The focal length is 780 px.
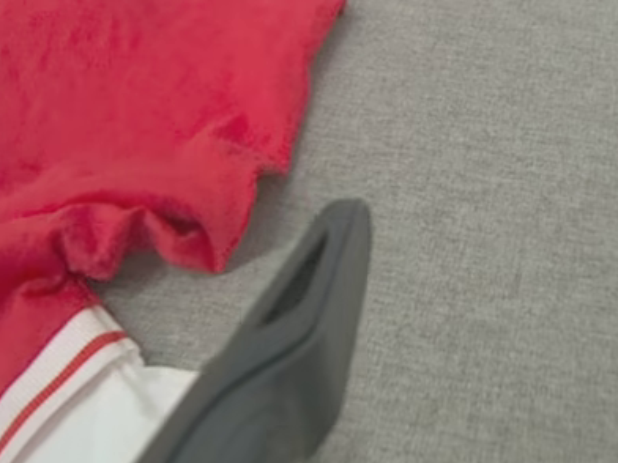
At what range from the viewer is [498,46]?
29.0 cm

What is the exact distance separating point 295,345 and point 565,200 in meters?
0.169

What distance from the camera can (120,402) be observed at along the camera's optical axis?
21.5cm

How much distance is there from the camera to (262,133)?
0.868 feet

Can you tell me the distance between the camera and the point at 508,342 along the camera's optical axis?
207 millimetres

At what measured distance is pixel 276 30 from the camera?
29.4 cm

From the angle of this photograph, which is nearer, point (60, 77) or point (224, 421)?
point (224, 421)

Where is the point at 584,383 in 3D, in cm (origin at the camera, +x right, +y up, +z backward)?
(7.1, -4.1, -19.5)

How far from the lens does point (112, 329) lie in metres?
0.227

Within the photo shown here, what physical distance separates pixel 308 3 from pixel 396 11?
0.038m

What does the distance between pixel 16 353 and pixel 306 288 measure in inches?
5.94

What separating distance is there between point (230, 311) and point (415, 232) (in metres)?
0.057

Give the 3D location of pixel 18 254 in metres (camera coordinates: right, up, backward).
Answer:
(-0.074, -0.005, -0.229)

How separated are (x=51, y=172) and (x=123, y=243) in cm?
5.0

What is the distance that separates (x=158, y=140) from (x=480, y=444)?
14.9cm

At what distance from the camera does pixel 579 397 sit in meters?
0.193

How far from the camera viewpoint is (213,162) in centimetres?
24.2

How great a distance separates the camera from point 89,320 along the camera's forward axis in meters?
0.227

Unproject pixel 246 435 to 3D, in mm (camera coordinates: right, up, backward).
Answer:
(-5, -19, -77)
